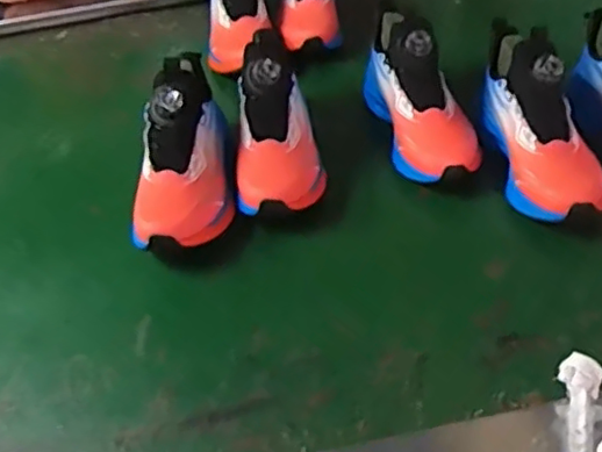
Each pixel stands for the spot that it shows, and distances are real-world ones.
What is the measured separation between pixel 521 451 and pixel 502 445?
12 millimetres

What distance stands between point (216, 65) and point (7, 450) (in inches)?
20.87

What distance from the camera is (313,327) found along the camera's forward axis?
0.60m

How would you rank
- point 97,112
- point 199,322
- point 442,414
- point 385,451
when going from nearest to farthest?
point 385,451 < point 442,414 < point 199,322 < point 97,112

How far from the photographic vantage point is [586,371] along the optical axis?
473 millimetres

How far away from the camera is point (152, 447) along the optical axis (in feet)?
1.72

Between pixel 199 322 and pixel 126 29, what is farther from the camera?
pixel 126 29

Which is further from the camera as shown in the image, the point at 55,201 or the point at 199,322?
the point at 55,201

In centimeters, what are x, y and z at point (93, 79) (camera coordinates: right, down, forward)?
(-26.4, -18.7, 91.2)

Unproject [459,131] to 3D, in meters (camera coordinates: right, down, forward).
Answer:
(0.161, -0.095, 0.706)

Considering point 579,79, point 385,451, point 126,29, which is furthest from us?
point 126,29

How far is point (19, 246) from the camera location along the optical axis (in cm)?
73.3

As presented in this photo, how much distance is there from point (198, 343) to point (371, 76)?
1.253ft

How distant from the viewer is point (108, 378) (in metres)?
0.58

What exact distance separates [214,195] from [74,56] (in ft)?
1.41

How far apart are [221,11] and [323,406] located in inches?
22.41

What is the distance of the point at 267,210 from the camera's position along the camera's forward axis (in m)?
0.68

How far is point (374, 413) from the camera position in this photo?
53.0 centimetres

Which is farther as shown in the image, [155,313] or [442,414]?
[155,313]

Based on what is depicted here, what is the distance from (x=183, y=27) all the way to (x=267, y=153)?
1.405ft

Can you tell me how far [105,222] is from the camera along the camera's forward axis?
726 mm

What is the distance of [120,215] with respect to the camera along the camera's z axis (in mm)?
720

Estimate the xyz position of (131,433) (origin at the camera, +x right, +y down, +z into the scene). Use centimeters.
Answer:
(-12.7, 15.8, 53.3)
